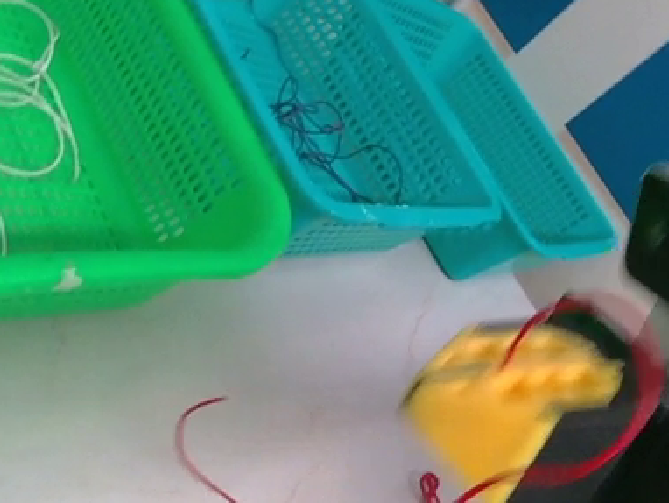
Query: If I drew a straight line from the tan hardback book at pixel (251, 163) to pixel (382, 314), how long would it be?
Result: not visible
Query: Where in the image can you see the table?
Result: (83, 395)
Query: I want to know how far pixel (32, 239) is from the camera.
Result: approximately 379 mm
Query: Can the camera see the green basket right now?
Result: yep
